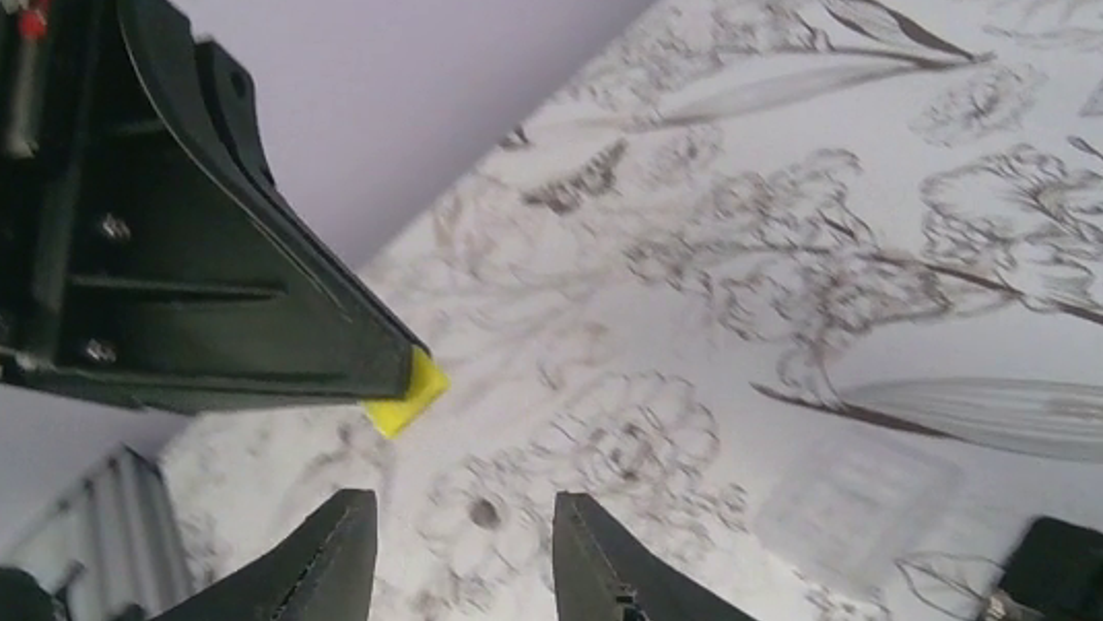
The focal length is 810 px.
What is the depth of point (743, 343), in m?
0.43
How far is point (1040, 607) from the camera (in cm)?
27.0
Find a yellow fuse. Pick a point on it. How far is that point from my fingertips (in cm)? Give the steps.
Where the fingertips would meet: at (443, 509), depth ≈ 14.9 cm
Yellow fuse: at (392, 415), depth ≈ 17.7 cm
Ahead = object depth - fingertip depth = 17.7 - 14.9 = 2.8 cm
Right of the fingertips ≈ -1.2 cm
Down from the fingertips ≈ -1.7 cm
Distance = √(ahead² + right² + down²) = √(2.8² + (-1.2)² + (-1.7)²) = 3.5 cm
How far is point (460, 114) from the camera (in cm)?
71.9
